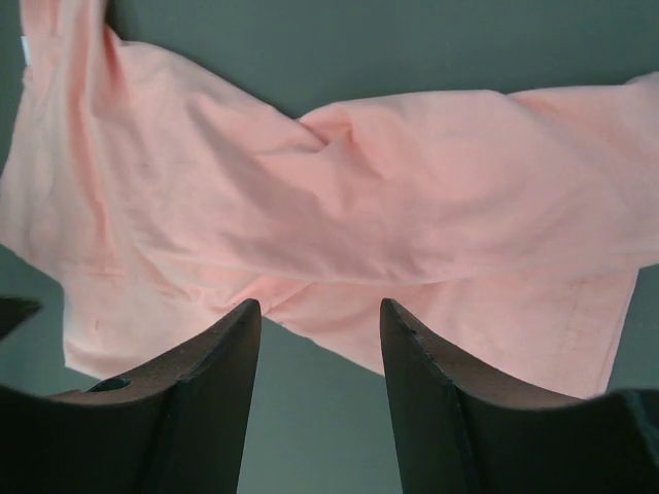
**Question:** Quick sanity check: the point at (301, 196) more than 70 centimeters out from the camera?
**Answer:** nope

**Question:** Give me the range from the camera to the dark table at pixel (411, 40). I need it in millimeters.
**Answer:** About 289 millimeters from the camera.

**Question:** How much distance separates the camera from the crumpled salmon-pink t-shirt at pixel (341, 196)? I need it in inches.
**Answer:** Depth: 12.1 inches.

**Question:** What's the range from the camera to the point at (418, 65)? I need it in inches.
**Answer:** Looks like 11.4 inches.

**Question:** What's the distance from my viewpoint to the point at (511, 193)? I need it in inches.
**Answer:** Somewhere near 9.4 inches.

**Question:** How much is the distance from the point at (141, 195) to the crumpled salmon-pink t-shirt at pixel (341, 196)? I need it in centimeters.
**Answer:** 16.3 centimeters or so.

